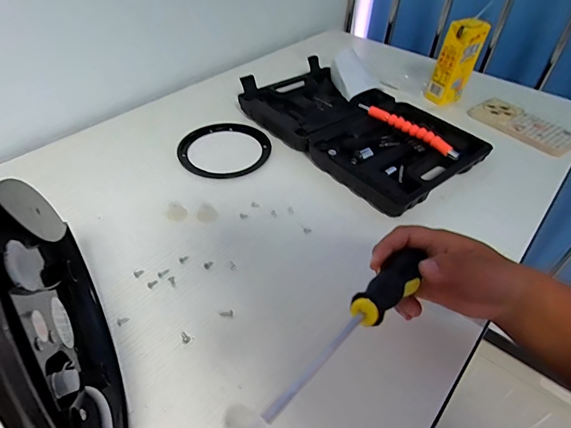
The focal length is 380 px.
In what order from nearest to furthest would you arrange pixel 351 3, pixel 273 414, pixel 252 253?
pixel 273 414 → pixel 252 253 → pixel 351 3

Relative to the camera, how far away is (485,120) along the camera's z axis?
661mm

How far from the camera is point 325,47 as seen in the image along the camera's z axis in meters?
0.860

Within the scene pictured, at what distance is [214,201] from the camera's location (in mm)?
484

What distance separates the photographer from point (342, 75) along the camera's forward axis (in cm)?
67.9

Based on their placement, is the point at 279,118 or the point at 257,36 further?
the point at 257,36

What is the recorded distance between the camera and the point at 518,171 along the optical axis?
0.699 meters

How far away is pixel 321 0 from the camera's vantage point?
42.35 inches

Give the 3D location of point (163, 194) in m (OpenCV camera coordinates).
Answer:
(-0.157, -0.026, 0.496)

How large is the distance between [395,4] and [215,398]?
99.9 cm

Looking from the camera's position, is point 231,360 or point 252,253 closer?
point 231,360

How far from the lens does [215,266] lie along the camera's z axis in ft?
1.345

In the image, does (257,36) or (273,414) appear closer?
(273,414)

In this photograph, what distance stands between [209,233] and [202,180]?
0.098 metres

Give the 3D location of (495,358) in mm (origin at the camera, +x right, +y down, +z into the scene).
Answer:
(286, 196, 522)

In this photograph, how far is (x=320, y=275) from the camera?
1.319ft

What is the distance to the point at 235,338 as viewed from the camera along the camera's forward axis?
34.8cm

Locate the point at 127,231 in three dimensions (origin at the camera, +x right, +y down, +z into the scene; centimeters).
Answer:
(-18.4, 2.1, 44.9)

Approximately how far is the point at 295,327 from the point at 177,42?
1.356 metres

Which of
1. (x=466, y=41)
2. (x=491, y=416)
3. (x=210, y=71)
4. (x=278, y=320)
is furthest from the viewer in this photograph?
(x=210, y=71)

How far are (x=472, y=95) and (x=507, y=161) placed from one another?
26.3 centimetres

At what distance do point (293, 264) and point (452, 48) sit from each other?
1.592ft

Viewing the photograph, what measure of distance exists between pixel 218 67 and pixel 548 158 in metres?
1.123
